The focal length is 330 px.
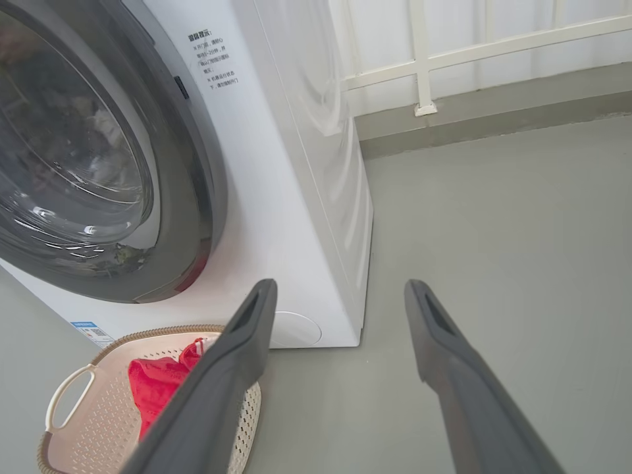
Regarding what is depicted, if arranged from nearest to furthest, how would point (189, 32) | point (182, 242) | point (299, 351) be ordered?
point (189, 32) < point (182, 242) < point (299, 351)

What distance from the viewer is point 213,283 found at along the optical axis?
467 millimetres

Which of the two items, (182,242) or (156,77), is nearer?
(156,77)

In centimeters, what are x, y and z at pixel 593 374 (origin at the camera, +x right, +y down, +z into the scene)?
(35.7, 17.7, 38.8)

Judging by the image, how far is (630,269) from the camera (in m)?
0.480

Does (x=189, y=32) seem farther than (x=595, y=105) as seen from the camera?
No

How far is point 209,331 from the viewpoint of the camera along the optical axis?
493 mm

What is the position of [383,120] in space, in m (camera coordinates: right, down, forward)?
(0.220, -0.372, 1.024)

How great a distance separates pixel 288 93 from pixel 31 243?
0.426 metres

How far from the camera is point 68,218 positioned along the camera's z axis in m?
0.468

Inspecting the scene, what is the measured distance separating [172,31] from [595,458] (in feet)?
1.946

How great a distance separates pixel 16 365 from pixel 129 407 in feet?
1.604

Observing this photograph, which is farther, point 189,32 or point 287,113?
point 287,113

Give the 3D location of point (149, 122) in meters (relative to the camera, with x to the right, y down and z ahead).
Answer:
(-0.143, -0.099, 0.285)

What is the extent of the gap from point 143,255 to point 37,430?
50.4 centimetres

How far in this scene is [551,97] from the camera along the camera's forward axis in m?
0.856

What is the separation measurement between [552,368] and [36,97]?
0.694 metres

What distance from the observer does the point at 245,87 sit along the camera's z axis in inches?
11.14

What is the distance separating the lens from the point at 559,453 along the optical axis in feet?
1.113

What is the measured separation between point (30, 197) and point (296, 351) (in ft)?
1.504

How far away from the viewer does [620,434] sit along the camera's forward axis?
33.2cm

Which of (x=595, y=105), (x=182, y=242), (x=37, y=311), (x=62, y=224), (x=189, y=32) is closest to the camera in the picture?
(x=189, y=32)

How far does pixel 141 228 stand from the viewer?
0.410 m
